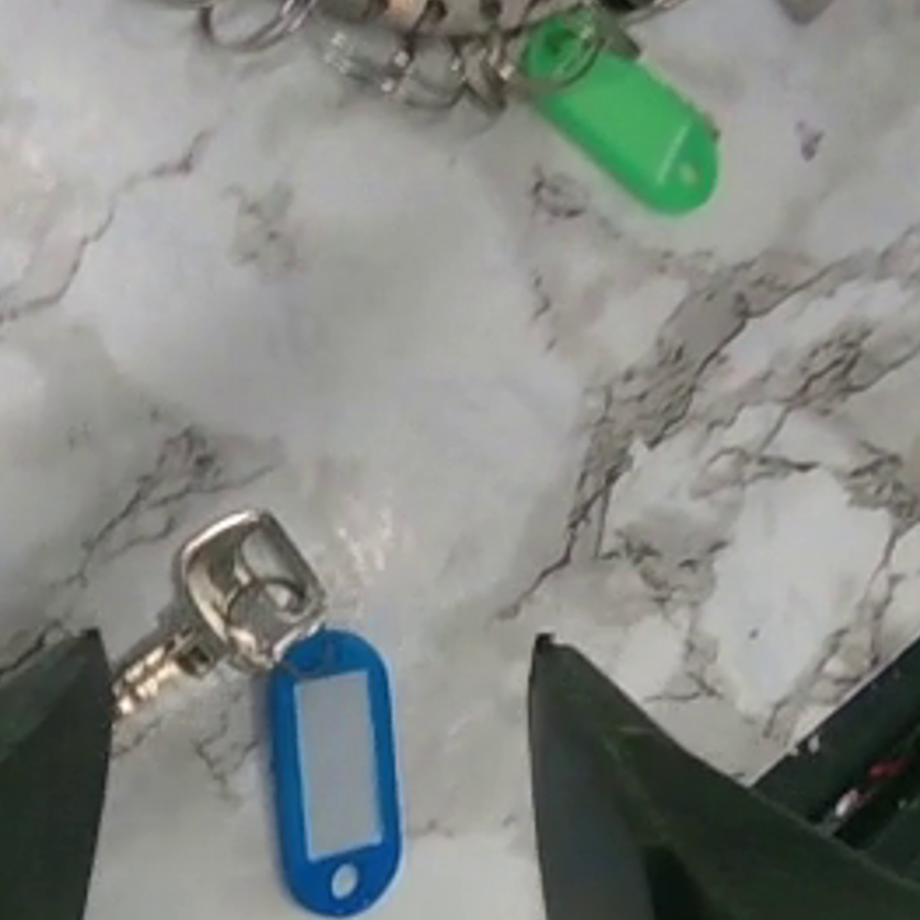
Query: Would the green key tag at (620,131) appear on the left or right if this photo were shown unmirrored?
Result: Right
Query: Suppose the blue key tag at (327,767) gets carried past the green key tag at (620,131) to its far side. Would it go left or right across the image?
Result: Right
